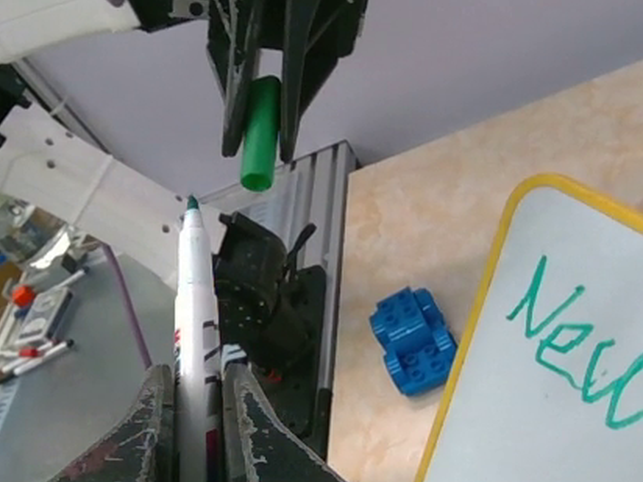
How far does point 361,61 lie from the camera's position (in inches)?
31.08

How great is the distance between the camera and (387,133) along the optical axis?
84.9cm

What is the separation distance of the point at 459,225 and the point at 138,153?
44.6 cm

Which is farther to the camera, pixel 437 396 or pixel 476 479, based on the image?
pixel 437 396

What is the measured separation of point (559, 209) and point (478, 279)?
0.302 m

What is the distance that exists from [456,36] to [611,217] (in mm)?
511

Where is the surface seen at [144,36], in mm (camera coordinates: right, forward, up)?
(-204, 766, 234)

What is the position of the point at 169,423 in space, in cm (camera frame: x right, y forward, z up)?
(-2.3, 9.9, -2.8)

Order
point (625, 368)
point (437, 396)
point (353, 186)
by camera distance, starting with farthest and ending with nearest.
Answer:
point (353, 186) > point (437, 396) > point (625, 368)

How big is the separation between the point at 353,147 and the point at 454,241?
0.257 m

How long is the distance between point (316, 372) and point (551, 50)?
42.4cm

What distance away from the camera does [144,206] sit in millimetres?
519

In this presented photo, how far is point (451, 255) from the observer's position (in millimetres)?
642

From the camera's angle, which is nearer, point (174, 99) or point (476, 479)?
point (476, 479)

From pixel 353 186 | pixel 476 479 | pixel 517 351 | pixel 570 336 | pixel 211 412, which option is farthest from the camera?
pixel 353 186

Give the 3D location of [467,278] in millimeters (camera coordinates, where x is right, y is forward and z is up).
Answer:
(125, 613, -34)

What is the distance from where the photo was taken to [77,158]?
49.7cm

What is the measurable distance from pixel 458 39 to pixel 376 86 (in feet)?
0.329

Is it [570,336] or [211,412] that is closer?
[211,412]

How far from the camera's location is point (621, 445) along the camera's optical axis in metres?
0.282

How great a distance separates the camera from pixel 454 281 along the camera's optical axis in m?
0.619

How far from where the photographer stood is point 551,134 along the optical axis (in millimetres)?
690

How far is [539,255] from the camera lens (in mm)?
322
